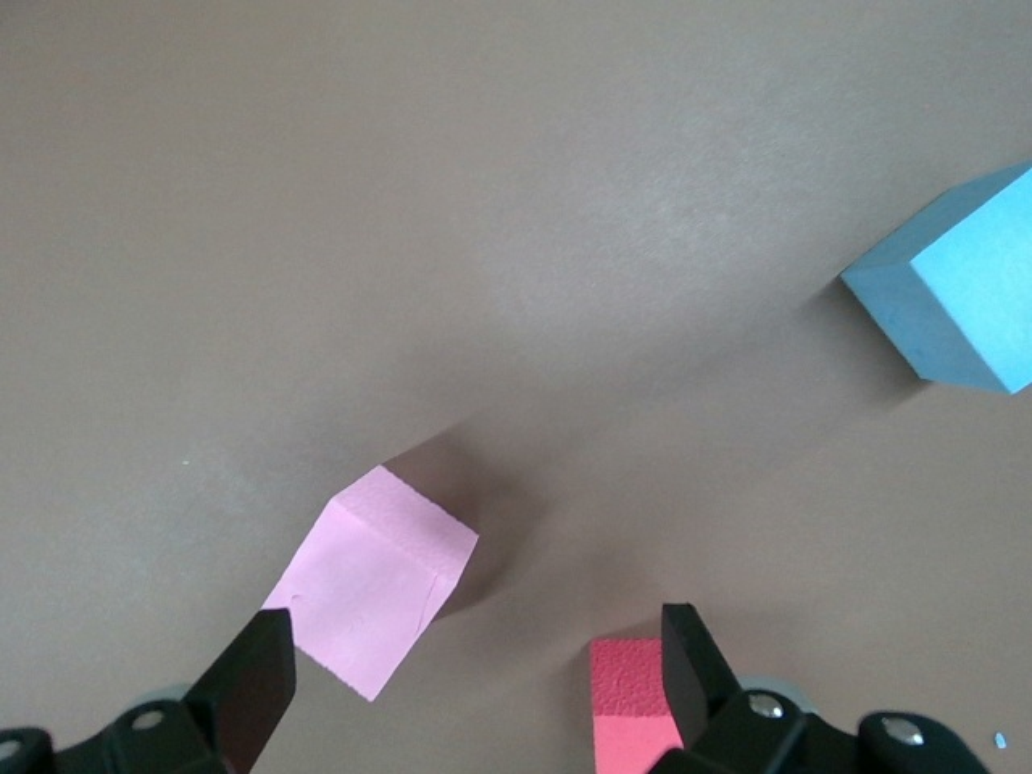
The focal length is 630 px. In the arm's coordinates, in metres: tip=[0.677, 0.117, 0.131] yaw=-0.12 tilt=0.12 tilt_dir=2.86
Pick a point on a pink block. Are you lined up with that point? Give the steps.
Pink block: at (374, 578)
Going straight down, the gripper lands at: (527, 488)
Offset right in the image ≈ -0.056 m
Offset up in the image ≈ -0.022 m
Image right, in the arm's axes = (cos(yaw), sin(yaw)) = (cos(-0.12), sin(-0.12)) = (0.993, -0.120)
Image up, in the arm's axes = (-sin(yaw), cos(yaw)) = (0.120, 0.993)
Move = offset right * image right + offset up * image up = -0.056 * (0.993, -0.120) + (-0.022) * (0.120, 0.993) = (-0.058, -0.015) m
Target = tip + move = (0.677, 0.117) + (-0.058, -0.015) = (0.619, 0.102) m
Length of the move = sqrt((-0.058)^2 + (-0.015)^2) = 0.060 m
Lined up (within 0.02 m)? 0.060 >= 0.02, so no
